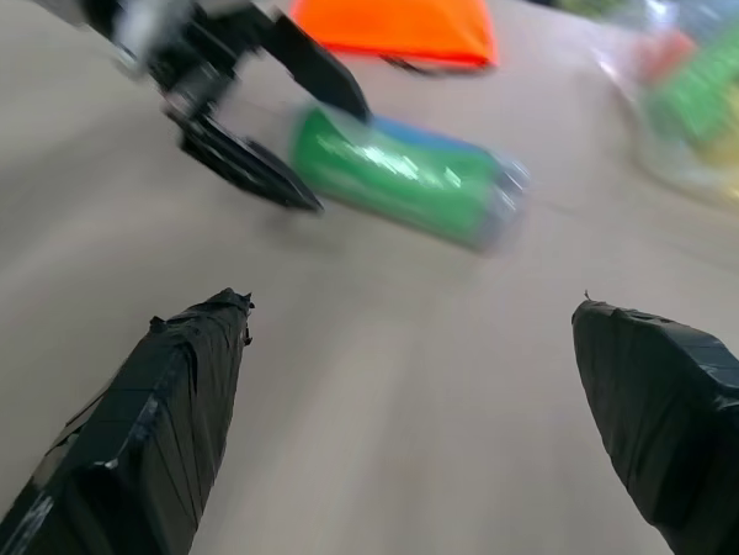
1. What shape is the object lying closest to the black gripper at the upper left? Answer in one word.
Cylindrical
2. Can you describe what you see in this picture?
A black gripper reaches in from the upper left toward a green and blue item in clear plastic on a beige surface, with an orange item and a clear bag of colourful things behind it and two black-wrapped fingers in the foreground.
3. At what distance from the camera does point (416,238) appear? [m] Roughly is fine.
0.28 meters
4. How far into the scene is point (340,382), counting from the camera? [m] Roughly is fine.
0.21 meters
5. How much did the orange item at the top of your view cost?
I can't tell its price from the photo.
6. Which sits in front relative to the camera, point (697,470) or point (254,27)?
Point (697,470)
